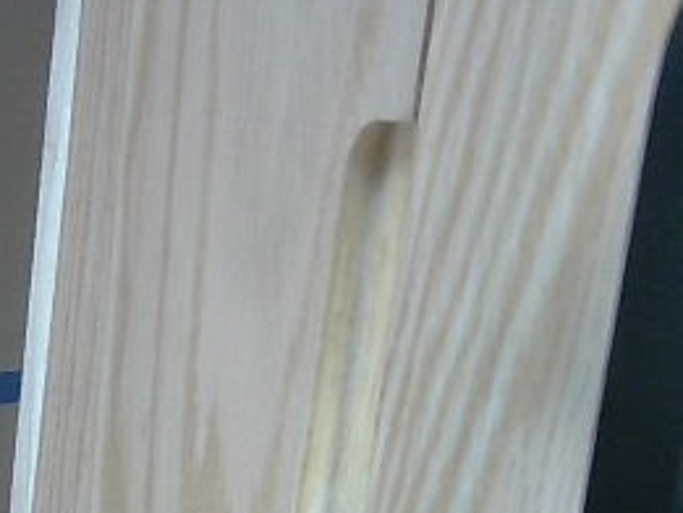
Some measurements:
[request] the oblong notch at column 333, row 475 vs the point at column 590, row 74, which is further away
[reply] the oblong notch at column 333, row 475
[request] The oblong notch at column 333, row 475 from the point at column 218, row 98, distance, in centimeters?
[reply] 8.7 cm
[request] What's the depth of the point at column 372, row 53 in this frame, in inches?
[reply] 8.8 in
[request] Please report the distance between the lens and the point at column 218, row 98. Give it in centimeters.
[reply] 26.6 cm
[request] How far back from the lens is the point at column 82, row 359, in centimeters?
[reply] 32.2 cm
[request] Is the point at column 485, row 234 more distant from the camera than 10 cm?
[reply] yep
